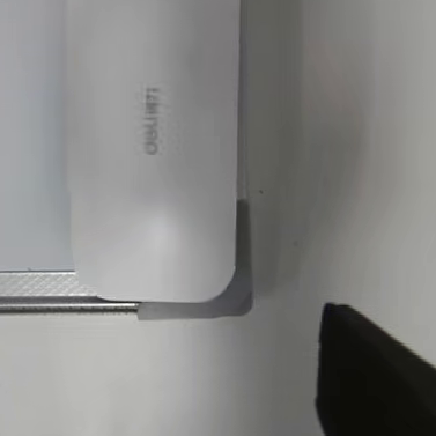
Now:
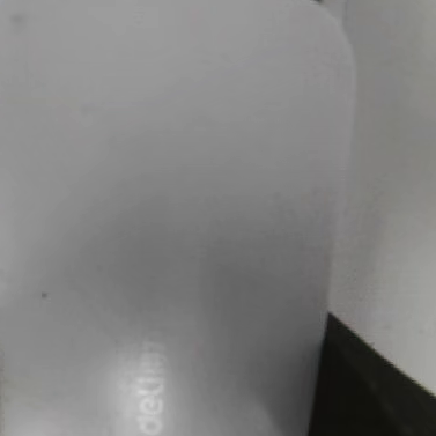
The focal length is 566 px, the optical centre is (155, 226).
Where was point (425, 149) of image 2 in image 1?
[318, 49]
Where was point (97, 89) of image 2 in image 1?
out of view
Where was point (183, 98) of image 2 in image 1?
out of view
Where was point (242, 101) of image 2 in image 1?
out of view
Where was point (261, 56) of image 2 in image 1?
out of view
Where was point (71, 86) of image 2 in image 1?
out of view
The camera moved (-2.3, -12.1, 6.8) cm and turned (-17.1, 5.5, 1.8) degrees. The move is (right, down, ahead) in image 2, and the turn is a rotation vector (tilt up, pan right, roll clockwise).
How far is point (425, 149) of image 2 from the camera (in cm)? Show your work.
Same point in image 1: (318, 49)
Lens distortion: small
Without the rotation = (318, 49) rotated by (17.1, -5.5, -1.8) degrees = (272, -160)
Shift in y = -160 - 149 = -309 px
Pixels from centre = -160 - 226 = -386 px
Depth = (focal length * move down - pixels from centre * move ahead) / shift = (566 * (-12.1) - (-386) * 6.8) / (-309) = (-6848.6 - (-2624.8)) / (-309) = -4223.8 / (-309) = 13.7 cm
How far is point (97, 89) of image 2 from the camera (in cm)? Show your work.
Same point in image 1: out of view, so can't triangulate
Estimated depth ~ 8.8 cm
